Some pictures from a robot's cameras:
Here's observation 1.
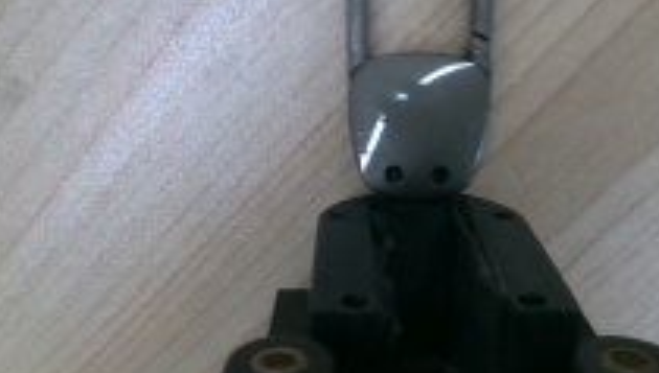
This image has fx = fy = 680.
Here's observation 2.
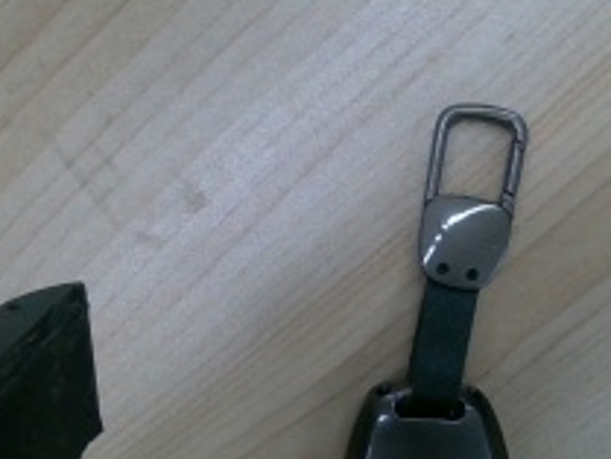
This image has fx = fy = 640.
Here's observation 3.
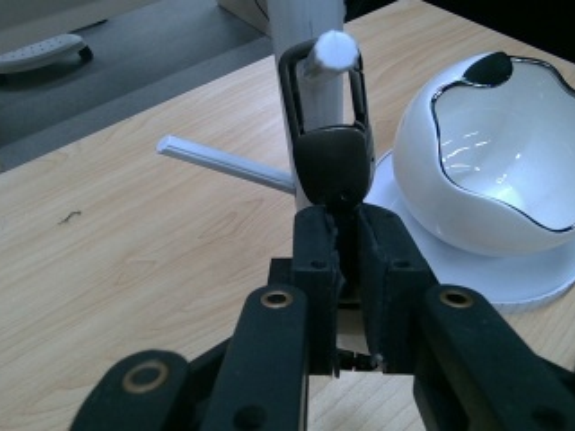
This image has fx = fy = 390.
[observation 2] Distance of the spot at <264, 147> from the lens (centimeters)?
16.1
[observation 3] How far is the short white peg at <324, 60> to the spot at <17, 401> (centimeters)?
28.4
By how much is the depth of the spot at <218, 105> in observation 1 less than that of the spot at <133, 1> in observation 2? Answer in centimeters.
5.4
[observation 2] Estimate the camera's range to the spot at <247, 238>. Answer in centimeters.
16.3
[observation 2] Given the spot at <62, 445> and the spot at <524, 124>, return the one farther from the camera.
spot at <524, 124>
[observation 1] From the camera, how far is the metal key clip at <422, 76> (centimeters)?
8.7
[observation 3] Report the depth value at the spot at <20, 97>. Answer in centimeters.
155.2
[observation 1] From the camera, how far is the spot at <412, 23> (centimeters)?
10.5
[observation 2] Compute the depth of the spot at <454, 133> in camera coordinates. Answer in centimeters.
15.5
